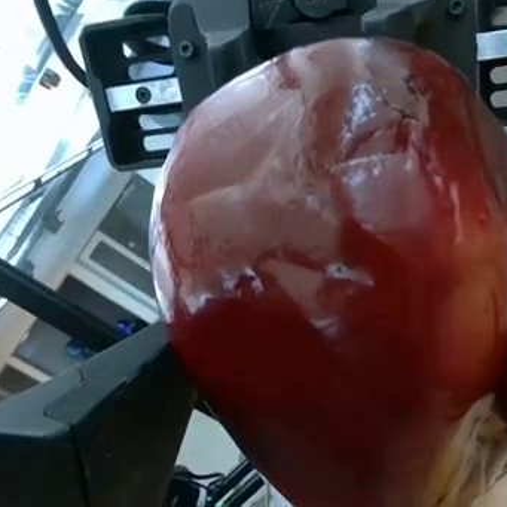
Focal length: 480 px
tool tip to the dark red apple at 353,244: 47 mm
